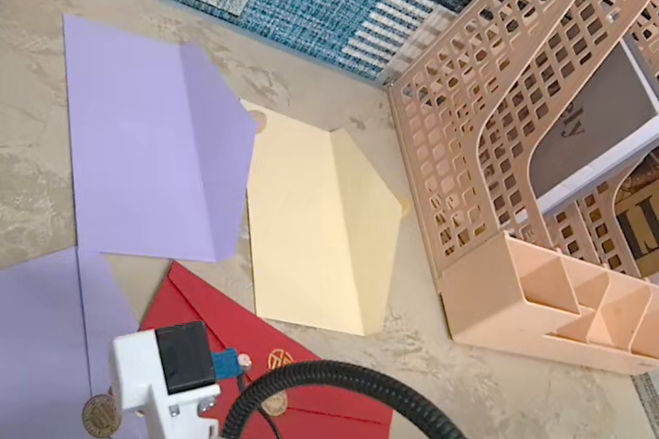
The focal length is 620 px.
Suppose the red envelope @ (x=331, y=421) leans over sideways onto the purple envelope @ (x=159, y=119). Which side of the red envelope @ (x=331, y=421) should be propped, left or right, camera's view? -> Left
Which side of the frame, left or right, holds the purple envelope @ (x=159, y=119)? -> Left
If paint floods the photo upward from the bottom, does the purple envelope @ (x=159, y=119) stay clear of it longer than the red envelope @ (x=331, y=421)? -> Yes
